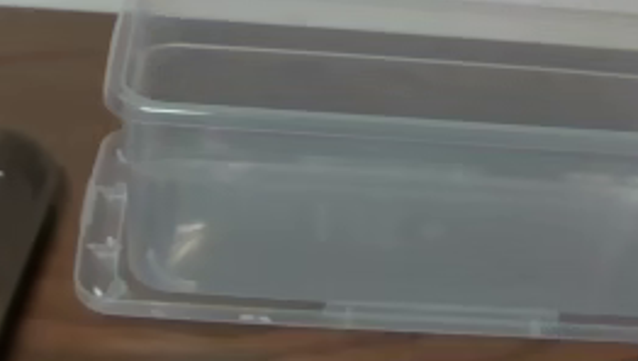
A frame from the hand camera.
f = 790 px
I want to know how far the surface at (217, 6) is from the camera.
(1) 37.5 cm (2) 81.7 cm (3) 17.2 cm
(1)
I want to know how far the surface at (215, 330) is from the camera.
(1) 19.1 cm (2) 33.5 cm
(2)
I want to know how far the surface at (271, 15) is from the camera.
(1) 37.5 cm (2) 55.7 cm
(1)
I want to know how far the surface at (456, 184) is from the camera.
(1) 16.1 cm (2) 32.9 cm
(2)
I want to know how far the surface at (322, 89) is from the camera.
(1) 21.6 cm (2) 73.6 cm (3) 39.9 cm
(3)
